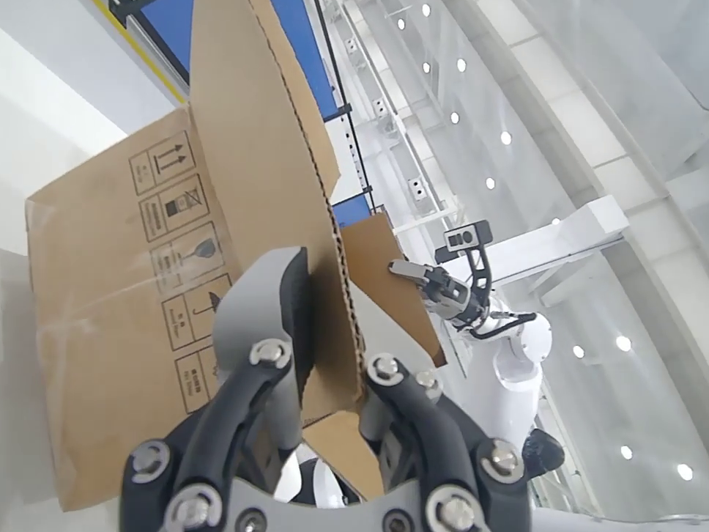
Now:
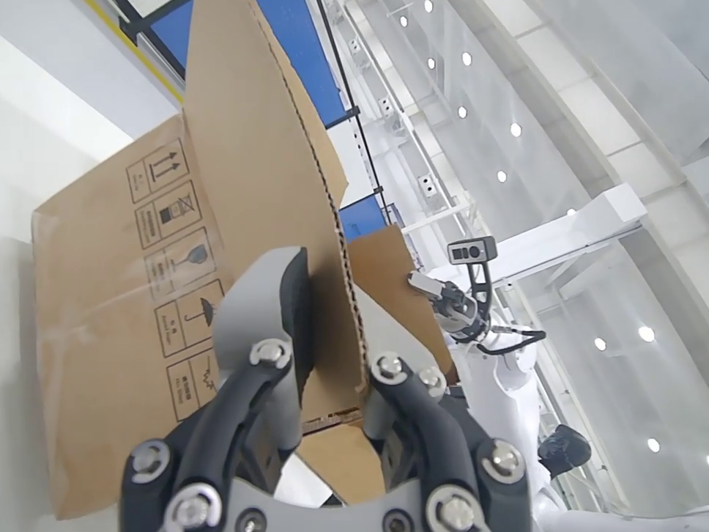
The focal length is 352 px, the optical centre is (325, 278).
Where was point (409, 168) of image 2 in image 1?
[400, 170]
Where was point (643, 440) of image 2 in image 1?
[616, 447]
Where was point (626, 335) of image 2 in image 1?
[604, 345]
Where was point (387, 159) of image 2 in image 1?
[378, 160]
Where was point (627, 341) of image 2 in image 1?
[604, 350]
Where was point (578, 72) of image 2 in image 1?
[569, 84]
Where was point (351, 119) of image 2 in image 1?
[343, 117]
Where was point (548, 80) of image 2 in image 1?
[539, 91]
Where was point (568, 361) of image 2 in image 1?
[547, 367]
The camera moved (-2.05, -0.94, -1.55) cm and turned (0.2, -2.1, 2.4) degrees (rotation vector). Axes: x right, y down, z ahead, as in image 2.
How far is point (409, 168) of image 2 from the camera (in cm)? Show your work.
Same point in image 1: (400, 170)
Lens distortion: small
Without the rotation = (400, 170) rotated by (-0.2, 2.1, -2.4) degrees = (409, 167)
Parallax in y = 167 - 168 = -1 px, too small to triangulate
Depth: about 715.9 cm
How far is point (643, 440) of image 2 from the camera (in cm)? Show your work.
Same point in image 1: (616, 447)
Lens distortion: too large to triangulate
Depth: about 594.1 cm
